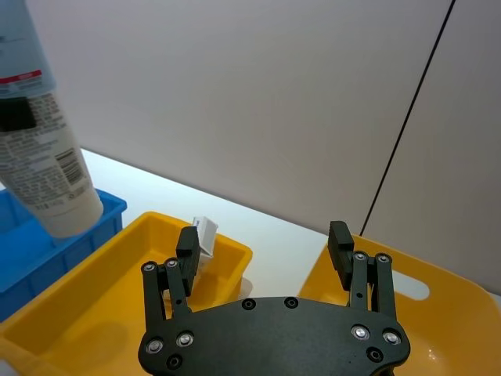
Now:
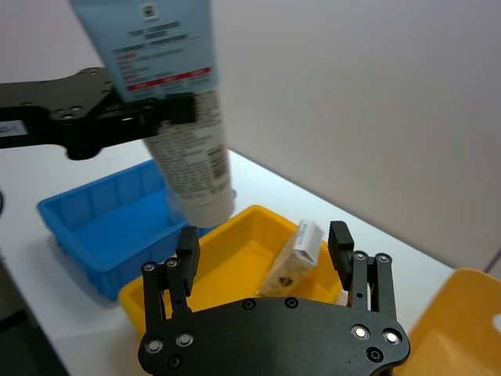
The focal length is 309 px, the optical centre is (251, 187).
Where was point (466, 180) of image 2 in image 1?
[332, 162]
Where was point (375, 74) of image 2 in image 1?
[246, 75]
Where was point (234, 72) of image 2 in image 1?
[110, 80]
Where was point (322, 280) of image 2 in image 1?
[223, 272]
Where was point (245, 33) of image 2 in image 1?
[116, 39]
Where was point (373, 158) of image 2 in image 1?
[257, 152]
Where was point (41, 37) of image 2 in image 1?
out of view
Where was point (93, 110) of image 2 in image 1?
out of view
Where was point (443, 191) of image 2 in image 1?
[317, 174]
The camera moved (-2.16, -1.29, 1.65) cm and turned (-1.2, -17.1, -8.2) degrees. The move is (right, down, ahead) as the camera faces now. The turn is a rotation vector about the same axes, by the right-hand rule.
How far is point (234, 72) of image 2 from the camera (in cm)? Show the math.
In image 1: (110, 80)
Lens distortion: small
Without the rotation = (110, 80) rotated by (1.2, 17.1, 8.2) degrees = (225, 70)
Shift in x = 225 - 234 = -9 px, too small to triangulate
Estimated depth ≈ 66.8 cm
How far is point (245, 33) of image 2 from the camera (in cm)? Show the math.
In image 1: (116, 39)
Lens distortion: small
Without the rotation = (116, 39) rotated by (1.2, 17.1, 8.2) degrees = (236, 31)
Shift in x = 236 - 245 = -9 px, too small to triangulate
Estimated depth ≈ 60.9 cm
